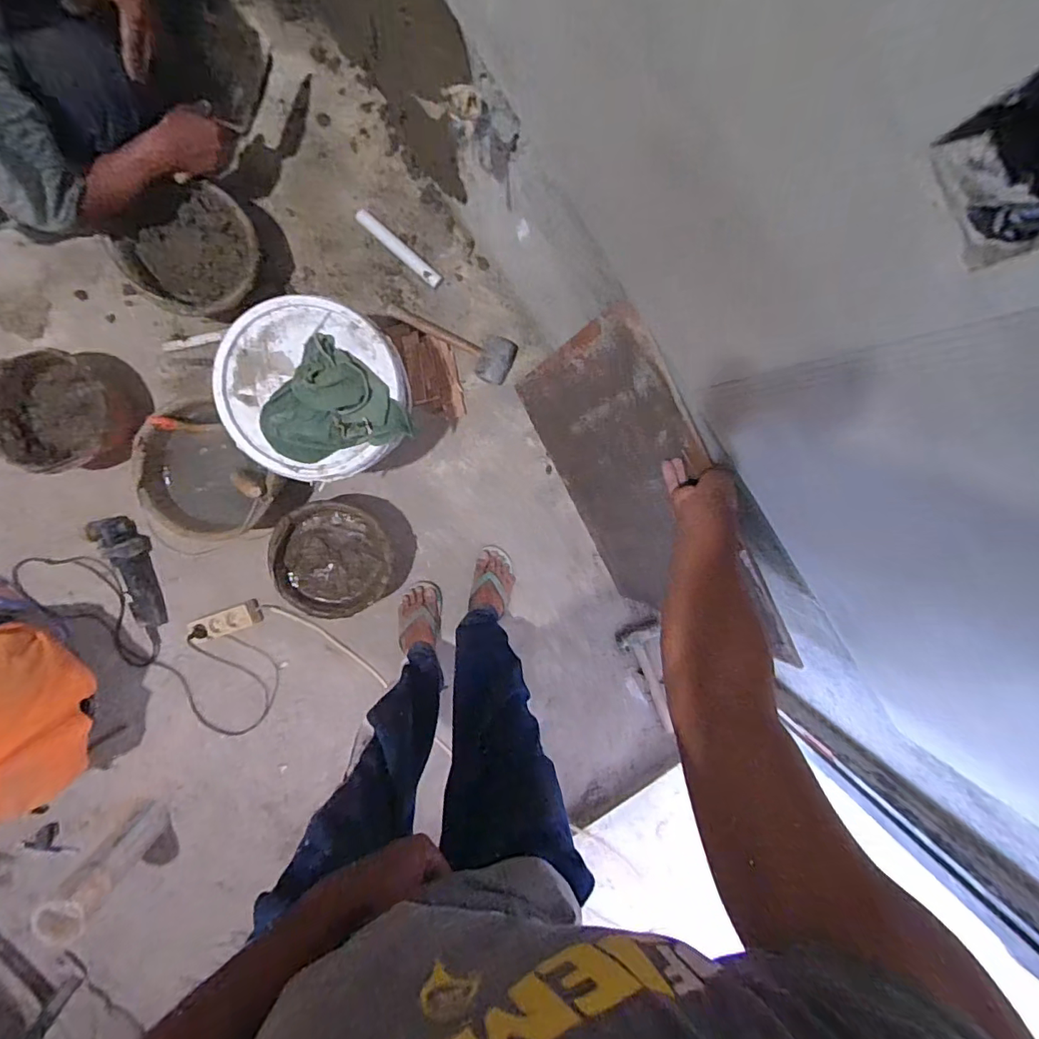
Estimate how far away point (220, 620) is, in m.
1.230
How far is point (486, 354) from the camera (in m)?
1.125
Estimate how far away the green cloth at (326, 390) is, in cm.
87.0
